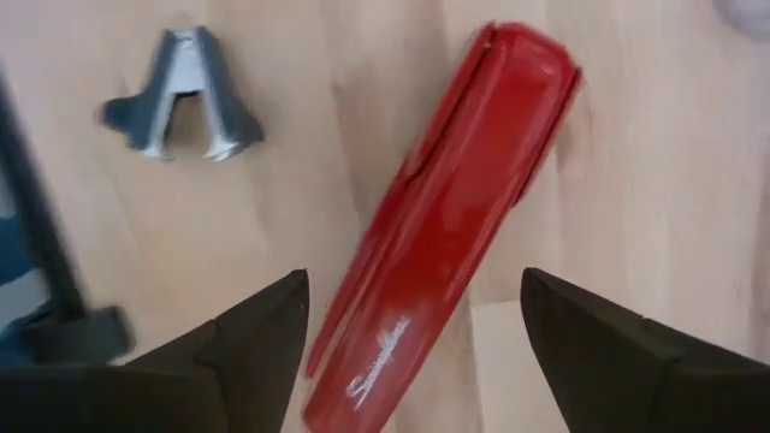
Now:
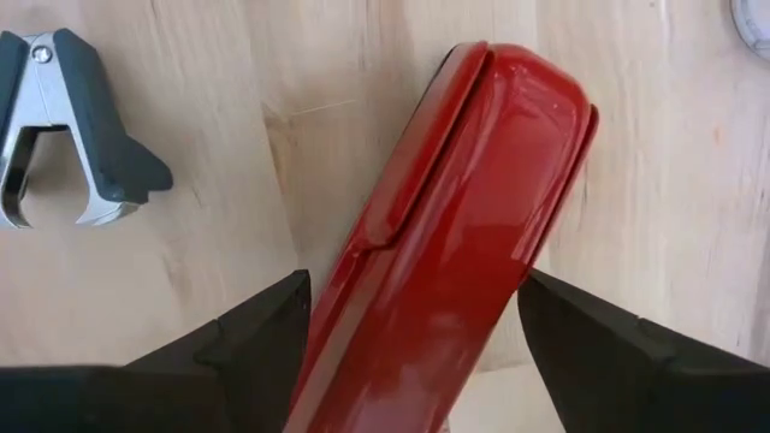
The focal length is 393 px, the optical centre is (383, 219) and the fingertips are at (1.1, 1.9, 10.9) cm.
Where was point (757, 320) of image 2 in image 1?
[757, 271]
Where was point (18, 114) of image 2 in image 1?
[170, 84]
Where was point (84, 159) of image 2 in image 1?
[210, 113]
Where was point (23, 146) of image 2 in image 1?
[172, 106]
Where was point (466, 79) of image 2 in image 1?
[477, 51]
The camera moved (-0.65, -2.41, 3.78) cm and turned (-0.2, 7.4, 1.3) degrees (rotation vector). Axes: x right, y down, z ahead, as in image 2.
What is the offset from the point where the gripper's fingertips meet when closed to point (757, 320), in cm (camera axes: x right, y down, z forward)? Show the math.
Same point in image 1: (757, 271)
Lens distortion: small
Without the rotation = (757, 271) rotated by (0.2, -7.4, -1.3) degrees = (671, 257)
Shift in x = 671 - 757 = -86 px
Pixels from centre = 671 - 383 = 288 px
Depth = (focal length * move right - pixels from centre * move ahead) / shift = (393 * (-0.65) - 288 * 3.78) / (-86) = (-255.45 - 1088.64) / (-86) = -1344.09 / (-86) = 15.6 cm
Right of the camera ~ 15.1 cm
Down from the camera ~ 4.1 cm
From the fingertips = (right, down, depth) - fingertips = (15.1, 4.1, 15.6) - (1.1, 1.9, 10.9) = (14.0, 2.2, 4.7) cm
Between the fingers? no
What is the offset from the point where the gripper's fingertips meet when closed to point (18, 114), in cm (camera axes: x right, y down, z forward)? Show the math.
Same point in image 1: (170, 84)
Lens distortion: small
Without the rotation = (170, 84) rotated by (0.2, -7.4, -1.3) degrees = (95, 77)
Shift in x = 95 - 18 = 77 px
Pixels from centre = 95 - 383 = -288 px
Depth = (focal length * move right - pixels from centre * move ahead) / shift = (393 * (-0.65) - (-288) * 3.78) / 77 = (-255.45 - (-1088.64)) / 77 = 833.19 / 77 = 10.8 cm
Right of the camera ~ -10.2 cm
Down from the camera ~ -2.9 cm
From the fingertips = (right, down, depth) - fingertips = (-10.2, -2.9, 10.8) - (1.1, 1.9, 10.9) = (-11.3, -4.8, -0.1) cm
Between the fingers? no
